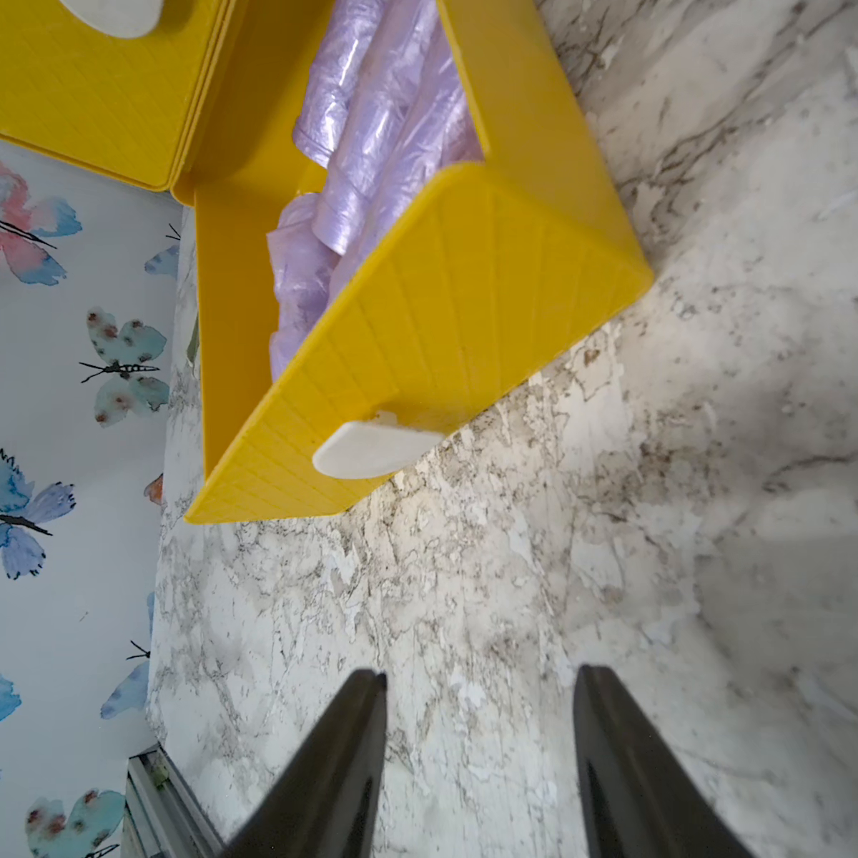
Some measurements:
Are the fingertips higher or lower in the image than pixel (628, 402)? In the image, the fingertips appear lower than pixel (628, 402).
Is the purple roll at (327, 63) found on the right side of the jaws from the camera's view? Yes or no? no
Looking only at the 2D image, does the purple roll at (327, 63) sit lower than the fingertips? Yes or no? No.
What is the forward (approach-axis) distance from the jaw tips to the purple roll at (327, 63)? Measured along the approach axis, the fingertips are short of the purple roll at (327, 63) by 17.1 cm.
